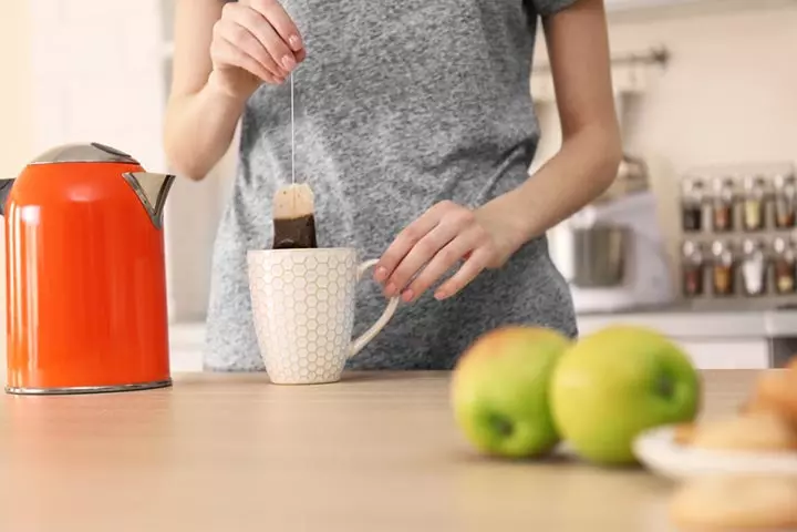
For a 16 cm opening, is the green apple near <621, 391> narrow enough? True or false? true
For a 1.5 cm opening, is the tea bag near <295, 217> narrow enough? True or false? false
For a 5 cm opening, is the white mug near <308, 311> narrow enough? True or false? false
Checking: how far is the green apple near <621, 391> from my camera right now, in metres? 0.953 m.
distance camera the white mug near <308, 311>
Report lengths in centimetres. Depth: 138.8 cm.
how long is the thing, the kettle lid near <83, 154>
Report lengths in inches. It's about 3.3 in long.
